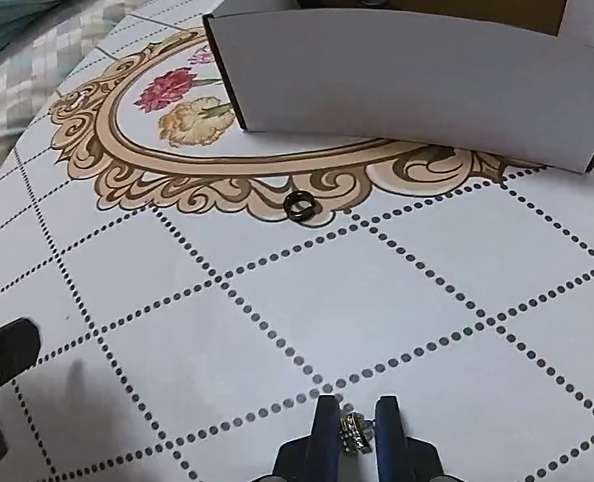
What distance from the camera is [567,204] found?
14.9cm

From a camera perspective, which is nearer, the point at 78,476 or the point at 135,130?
the point at 78,476

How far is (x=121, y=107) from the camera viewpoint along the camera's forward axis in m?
0.255

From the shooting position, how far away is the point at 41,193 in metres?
0.227

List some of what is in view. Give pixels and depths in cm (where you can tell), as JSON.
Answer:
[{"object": "round table", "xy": [489, 320], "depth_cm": 12.9}, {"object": "white cardboard box", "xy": [424, 80], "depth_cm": 14.9}, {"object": "dark ring", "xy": [300, 206]}]

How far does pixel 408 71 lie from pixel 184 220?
0.117 m

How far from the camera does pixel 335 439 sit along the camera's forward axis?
9.5 cm

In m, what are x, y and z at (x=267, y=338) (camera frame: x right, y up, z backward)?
(-0.011, -0.035, -0.142)

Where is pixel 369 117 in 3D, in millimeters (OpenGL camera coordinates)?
(31, 58, -177)

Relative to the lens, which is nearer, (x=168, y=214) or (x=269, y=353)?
(x=269, y=353)

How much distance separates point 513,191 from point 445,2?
14.4 cm

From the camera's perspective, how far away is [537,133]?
14.9cm

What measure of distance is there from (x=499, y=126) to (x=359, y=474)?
15.0 cm

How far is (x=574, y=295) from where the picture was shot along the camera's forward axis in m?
0.126

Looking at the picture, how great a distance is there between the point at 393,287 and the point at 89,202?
173mm

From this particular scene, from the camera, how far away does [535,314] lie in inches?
4.96

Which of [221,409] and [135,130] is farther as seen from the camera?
[135,130]

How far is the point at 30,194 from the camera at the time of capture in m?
0.230
